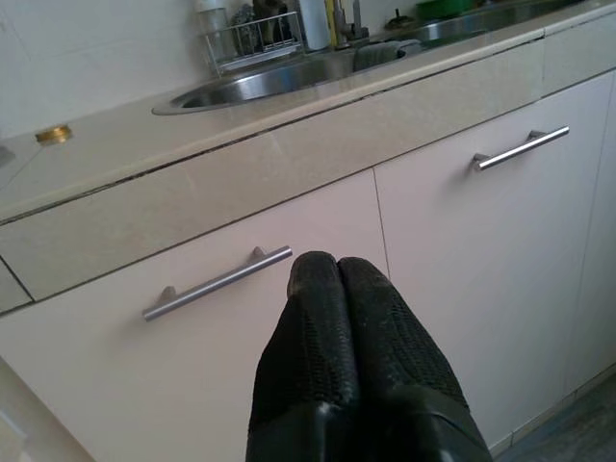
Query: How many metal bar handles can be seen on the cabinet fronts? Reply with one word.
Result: Two
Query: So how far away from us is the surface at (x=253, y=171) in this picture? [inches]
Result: 14.0
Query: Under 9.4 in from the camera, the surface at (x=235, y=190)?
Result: no
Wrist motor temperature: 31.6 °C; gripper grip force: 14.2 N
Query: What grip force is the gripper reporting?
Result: 14.2 N
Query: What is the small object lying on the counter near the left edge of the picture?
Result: A small round gold-coloured object
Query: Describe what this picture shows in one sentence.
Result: A black gripper points toward white kitchen cabinets beneath a beige counter with a metal sink and a small wire rack.
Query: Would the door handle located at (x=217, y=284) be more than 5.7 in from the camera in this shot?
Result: yes
